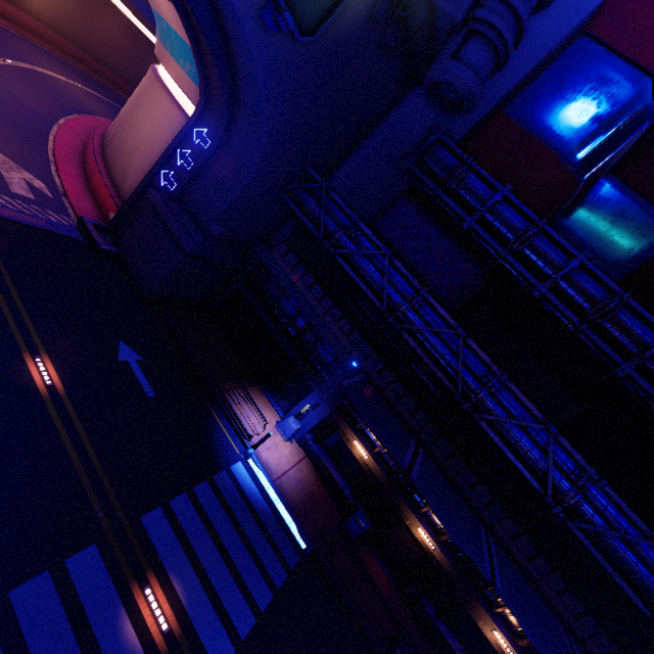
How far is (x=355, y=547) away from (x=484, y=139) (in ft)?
77.4

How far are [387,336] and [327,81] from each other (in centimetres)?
1237

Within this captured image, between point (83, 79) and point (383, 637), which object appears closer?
point (383, 637)

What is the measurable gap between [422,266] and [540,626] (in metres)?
16.4

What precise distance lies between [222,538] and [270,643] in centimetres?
332

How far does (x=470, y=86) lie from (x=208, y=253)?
46.3ft

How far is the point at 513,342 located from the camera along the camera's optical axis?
81.0 feet

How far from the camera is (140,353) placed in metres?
14.4

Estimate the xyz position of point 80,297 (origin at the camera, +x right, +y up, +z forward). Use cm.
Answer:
(-1050, 124, 1391)

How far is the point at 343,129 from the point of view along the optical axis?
1709 cm

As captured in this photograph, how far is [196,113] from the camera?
16.7 meters

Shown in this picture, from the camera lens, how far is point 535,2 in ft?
45.4

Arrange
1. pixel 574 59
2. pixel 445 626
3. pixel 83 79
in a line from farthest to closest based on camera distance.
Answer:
pixel 83 79
pixel 574 59
pixel 445 626

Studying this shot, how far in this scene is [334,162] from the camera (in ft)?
61.6

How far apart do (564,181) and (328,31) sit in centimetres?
1471

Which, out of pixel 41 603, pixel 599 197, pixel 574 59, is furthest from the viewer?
pixel 599 197

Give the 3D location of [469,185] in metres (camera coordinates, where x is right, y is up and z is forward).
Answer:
(7.80, 7.74, 17.89)

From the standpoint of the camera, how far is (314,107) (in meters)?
14.9

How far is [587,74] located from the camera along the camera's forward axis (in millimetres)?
18000

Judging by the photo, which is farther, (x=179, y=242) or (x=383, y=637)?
(x=179, y=242)

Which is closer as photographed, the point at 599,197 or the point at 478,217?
the point at 478,217

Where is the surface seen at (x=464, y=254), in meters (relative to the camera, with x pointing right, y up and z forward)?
(7.95, 4.17, 18.91)

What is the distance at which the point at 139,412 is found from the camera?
12.2 m
